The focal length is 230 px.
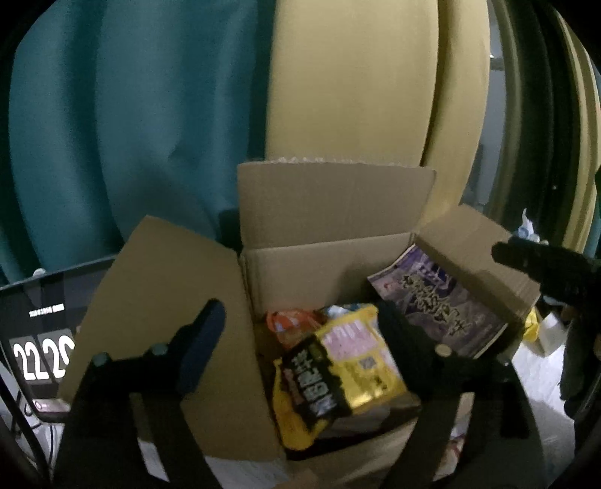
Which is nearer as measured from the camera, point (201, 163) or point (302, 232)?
point (201, 163)

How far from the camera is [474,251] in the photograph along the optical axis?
25.3 cm

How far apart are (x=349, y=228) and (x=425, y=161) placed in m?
0.143

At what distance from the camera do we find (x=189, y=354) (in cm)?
7.2

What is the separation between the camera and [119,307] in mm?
100

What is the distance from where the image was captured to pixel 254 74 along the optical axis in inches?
8.21

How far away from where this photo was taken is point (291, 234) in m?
0.275

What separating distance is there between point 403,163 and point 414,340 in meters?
0.241

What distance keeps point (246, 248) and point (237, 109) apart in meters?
0.167

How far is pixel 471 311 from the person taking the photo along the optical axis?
0.212 metres

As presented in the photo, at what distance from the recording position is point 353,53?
168 millimetres

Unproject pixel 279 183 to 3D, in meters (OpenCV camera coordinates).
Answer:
(-0.020, -0.060, 0.226)

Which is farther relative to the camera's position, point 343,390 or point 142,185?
point 142,185

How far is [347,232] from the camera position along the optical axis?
0.298 metres

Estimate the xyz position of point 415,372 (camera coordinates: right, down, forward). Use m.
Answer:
(0.042, 0.046, 0.065)

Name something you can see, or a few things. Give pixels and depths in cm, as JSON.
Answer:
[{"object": "open cardboard box", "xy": [330, 264], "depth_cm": 31.5}, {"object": "yellow-and-black bag", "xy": [337, 379], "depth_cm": 15.1}]

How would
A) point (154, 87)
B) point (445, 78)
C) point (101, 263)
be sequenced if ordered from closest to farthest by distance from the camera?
point (154, 87)
point (101, 263)
point (445, 78)

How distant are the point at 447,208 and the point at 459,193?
1.32 inches
